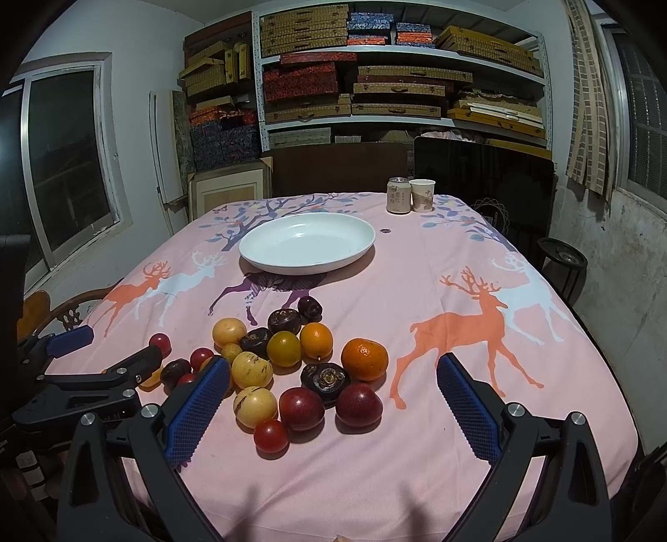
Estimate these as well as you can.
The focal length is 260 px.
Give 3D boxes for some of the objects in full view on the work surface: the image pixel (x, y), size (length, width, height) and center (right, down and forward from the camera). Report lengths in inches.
1. red cherry tomato: [270, 436], [1.1, 0.9, 0.9], [-2.0, 5.4, 6.8] in

